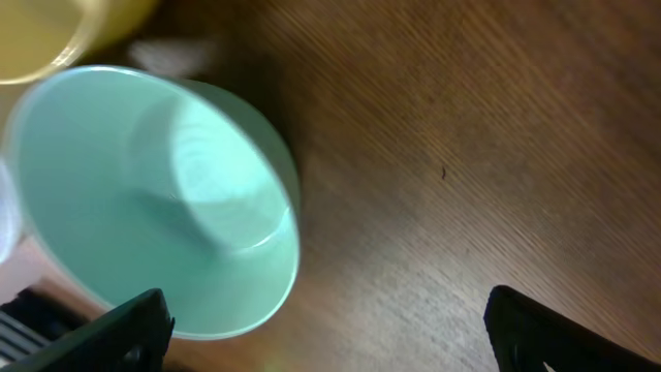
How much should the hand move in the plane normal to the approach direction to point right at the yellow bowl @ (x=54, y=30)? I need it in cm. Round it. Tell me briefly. It's 12 cm to the left and 7 cm up.
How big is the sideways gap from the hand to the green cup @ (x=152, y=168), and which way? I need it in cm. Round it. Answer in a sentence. With respect to the gripper tips, the lateral displacement of the green cup @ (x=152, y=168) is 9 cm to the left.
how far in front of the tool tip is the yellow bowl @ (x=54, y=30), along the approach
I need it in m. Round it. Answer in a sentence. The gripper's remaining advance to be level with the yellow bowl @ (x=54, y=30) is 0.08 m.
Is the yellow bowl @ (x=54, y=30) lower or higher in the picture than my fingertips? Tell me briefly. The yellow bowl @ (x=54, y=30) is higher in the picture.
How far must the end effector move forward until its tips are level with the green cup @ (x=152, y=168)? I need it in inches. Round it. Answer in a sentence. The forward offset of the green cup @ (x=152, y=168) from the gripper's fingertips along the gripper's pointing direction is 3 in.
